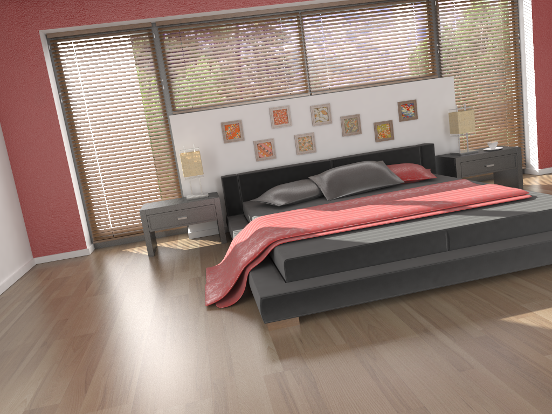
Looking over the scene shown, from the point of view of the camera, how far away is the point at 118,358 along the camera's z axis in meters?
2.33

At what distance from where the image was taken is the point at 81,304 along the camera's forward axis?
321 centimetres

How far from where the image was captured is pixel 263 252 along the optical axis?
2.84m

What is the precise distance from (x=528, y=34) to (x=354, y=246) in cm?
405

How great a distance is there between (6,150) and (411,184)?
3667 millimetres

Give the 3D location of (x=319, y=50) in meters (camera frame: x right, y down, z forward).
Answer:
(0.45, -1.61, 4.92)

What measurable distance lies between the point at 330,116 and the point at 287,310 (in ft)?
9.20

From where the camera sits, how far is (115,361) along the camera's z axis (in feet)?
7.59

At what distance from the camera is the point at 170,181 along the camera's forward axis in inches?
191

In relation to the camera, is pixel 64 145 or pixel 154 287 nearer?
pixel 154 287

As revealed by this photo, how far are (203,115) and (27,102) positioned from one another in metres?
1.59

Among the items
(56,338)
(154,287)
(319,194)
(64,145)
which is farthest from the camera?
(64,145)

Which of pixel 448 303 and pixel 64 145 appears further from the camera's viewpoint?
pixel 64 145

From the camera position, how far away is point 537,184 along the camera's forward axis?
16.1 feet

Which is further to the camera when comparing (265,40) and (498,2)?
(498,2)

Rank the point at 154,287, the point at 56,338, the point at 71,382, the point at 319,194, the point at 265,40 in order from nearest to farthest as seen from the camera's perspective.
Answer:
1. the point at 71,382
2. the point at 56,338
3. the point at 154,287
4. the point at 319,194
5. the point at 265,40

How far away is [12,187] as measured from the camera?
4.36 m

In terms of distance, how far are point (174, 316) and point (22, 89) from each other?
9.43ft

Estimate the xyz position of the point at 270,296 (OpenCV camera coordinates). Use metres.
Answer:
(-0.03, 0.44, 2.36)

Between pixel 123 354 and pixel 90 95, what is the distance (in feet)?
9.98

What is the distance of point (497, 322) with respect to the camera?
2.15m

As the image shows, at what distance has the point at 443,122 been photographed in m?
4.97

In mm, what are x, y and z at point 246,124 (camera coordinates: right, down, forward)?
(-289, -800, 4621)
